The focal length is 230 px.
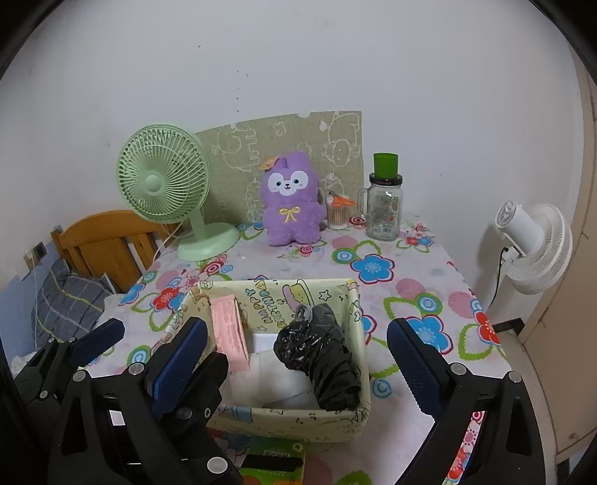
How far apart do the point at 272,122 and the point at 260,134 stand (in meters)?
0.044

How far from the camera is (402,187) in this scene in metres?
0.572

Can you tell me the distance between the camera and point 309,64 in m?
0.437

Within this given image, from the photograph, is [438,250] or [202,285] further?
[438,250]

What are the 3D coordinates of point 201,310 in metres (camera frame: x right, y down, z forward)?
(-0.123, 0.085, 0.263)

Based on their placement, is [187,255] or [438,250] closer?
[438,250]

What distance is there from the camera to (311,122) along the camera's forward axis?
0.516 meters

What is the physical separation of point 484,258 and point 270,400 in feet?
2.798

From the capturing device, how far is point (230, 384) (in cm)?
21.6

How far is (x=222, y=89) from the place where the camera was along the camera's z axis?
0.476m

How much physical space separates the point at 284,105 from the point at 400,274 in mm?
464

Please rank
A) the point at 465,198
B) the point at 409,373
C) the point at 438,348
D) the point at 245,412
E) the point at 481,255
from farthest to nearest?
1. the point at 481,255
2. the point at 465,198
3. the point at 438,348
4. the point at 245,412
5. the point at 409,373

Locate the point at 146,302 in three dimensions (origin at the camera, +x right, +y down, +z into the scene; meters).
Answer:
(-0.315, 0.119, 0.392)

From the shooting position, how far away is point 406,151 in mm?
523

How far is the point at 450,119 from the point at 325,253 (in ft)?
1.657

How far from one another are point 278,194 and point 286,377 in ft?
1.253

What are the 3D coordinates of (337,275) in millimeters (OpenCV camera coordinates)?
(71, 59, 410)

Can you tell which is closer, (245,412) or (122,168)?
(245,412)

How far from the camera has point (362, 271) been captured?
1.347 ft

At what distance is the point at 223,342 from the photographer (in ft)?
0.811

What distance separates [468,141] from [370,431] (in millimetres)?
701

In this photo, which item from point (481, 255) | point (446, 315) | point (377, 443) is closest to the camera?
point (377, 443)

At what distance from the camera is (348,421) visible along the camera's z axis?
120 mm
